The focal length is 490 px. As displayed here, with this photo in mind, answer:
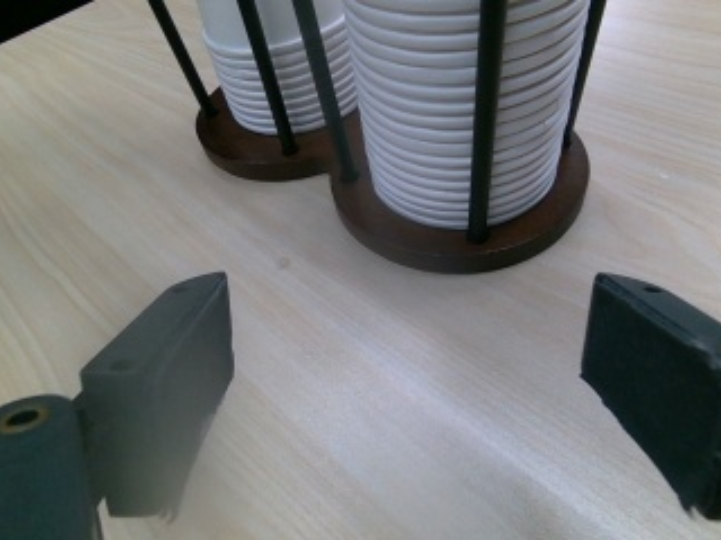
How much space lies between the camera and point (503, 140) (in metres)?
0.152

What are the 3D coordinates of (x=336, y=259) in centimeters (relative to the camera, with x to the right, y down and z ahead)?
(-0.9, -0.4, 19.6)

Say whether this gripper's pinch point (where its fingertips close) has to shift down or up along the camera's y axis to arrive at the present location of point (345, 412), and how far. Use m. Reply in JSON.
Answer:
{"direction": "down", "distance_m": 0.037}

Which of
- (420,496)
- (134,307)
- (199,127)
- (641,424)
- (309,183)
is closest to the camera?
(641,424)

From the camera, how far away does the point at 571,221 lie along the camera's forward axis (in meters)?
0.187

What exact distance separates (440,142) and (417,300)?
57 mm

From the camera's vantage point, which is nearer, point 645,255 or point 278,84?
point 645,255

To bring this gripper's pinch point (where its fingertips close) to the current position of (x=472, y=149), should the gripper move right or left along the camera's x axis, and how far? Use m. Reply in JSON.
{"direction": "right", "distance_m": 0.025}

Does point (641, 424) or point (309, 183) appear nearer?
point (641, 424)

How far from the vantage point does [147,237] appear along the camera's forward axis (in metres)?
0.223

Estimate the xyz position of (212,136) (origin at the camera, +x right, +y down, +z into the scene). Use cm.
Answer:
(-7.5, -6.8, 24.9)

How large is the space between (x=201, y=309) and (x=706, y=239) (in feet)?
0.587

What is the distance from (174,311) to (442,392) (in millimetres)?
97

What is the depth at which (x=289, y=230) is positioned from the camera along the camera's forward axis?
0.693 ft

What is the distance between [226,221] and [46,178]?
4.88 inches

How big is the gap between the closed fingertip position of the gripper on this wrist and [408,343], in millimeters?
58

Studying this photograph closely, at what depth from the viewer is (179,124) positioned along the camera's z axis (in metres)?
0.281

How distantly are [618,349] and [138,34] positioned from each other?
0.408 m

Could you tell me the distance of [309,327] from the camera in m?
0.178

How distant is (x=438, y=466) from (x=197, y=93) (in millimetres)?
216

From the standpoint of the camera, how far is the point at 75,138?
11.37 inches

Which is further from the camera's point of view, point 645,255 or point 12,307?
point 12,307

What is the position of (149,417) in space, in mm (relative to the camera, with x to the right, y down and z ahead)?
(-29, 20, 67)

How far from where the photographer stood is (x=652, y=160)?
0.205 meters

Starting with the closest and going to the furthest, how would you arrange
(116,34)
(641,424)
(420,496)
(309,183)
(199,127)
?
(641,424), (420,496), (309,183), (199,127), (116,34)

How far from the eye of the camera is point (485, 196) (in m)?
0.160

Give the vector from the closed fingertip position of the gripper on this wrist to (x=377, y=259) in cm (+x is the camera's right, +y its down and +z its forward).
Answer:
(-0.3, -1.2, 8.1)
